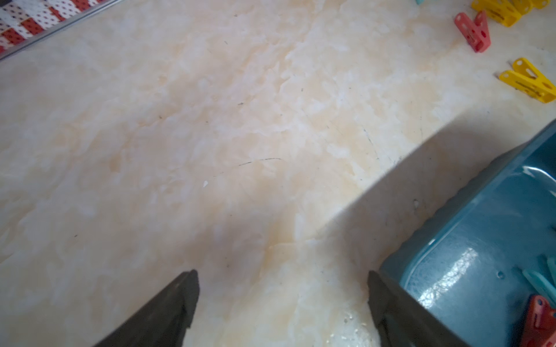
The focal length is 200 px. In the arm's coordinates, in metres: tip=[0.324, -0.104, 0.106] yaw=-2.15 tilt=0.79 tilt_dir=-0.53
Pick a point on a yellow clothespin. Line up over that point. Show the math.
Yellow clothespin: at (501, 16)
Spot straight below the gripper: (286, 261)
Error right in the image ≈ 0.284 m
Error up in the image ≈ 0.277 m
Image right, in the arm's axes = (cos(yaw), sin(yaw)) = (cos(-2.15), sin(-2.15)) = (-0.547, -0.837)
Image up, in the arm's axes = (-sin(yaw), cos(yaw)) = (0.837, -0.547)
Move = error right × image right + error up × image up = 0.284 × (-0.547, -0.837) + 0.277 × (0.837, -0.547) = (0.077, -0.389) m
Goal = tip + move = (0.324, -0.104) + (0.077, -0.389) = (0.401, -0.493) m
Distance to move = √(0.077² + (-0.389)²) = 0.397 m
Lined up before moving (within 0.02 m)? 0.397 ≥ 0.02, so no
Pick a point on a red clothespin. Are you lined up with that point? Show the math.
Red clothespin: at (473, 30)
Spot straight below the gripper: (286, 261)
Error right in the image ≈ 0.238 m
Error up in the image ≈ 0.249 m
Image right, in the arm's axes = (cos(yaw), sin(yaw)) = (cos(-2.15), sin(-2.15)) = (-0.547, -0.837)
Image up, in the arm's axes = (-sin(yaw), cos(yaw)) = (0.837, -0.547)
Move = error right × image right + error up × image up = 0.238 × (-0.547, -0.837) + 0.249 × (0.837, -0.547) = (0.078, -0.335) m
Goal = tip + move = (0.324, -0.104) + (0.078, -0.335) = (0.402, -0.439) m
Distance to move = √(0.078² + (-0.335)²) = 0.344 m
Lined up (within 0.02 m)? 0.344 ≥ 0.02, so no
